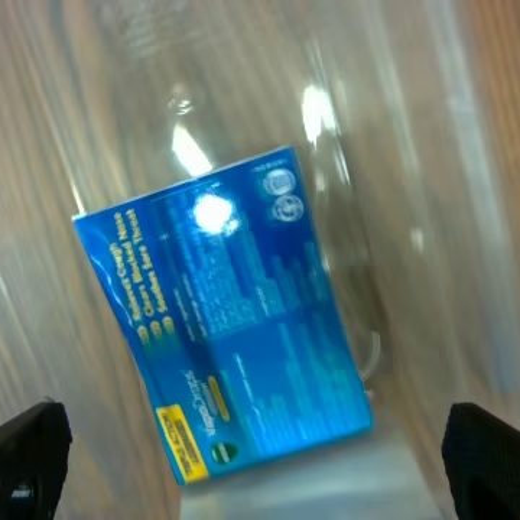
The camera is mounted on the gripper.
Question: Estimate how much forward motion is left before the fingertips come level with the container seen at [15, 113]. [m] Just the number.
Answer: 0.128

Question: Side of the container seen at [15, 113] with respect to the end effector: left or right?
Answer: left

